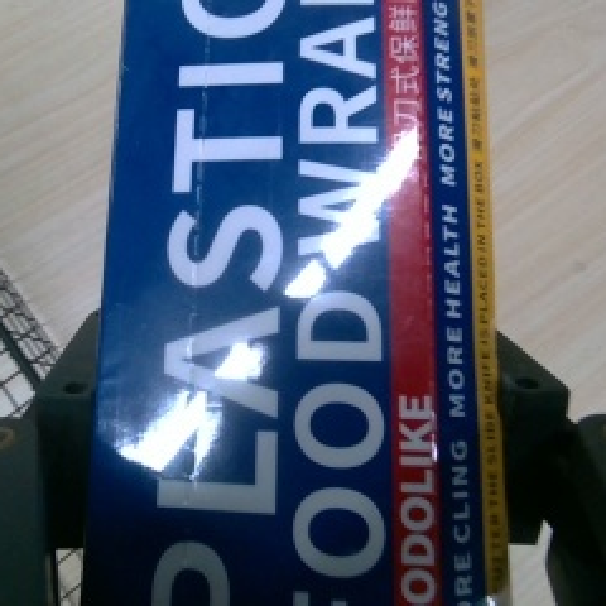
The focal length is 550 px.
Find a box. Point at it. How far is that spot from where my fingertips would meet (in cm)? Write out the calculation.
Where the fingertips would meet: at (271, 339), depth ≈ 11.4 cm
Box: at (284, 304), depth ≈ 7.3 cm
Forward = object depth - fingertip depth = 7.3 - 11.4 = -4.1 cm
Right of the fingertips ≈ -0.2 cm
Down from the fingertips ≈ -0.7 cm
Straight-line distance = sqrt(forward^2 + right^2 + down^2) = sqrt((-4.1)^2 + (-0.2)^2 + (-0.7)^2) = 4.2 cm
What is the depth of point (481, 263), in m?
0.073
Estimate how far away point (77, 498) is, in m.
0.077
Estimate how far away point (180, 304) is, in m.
0.075
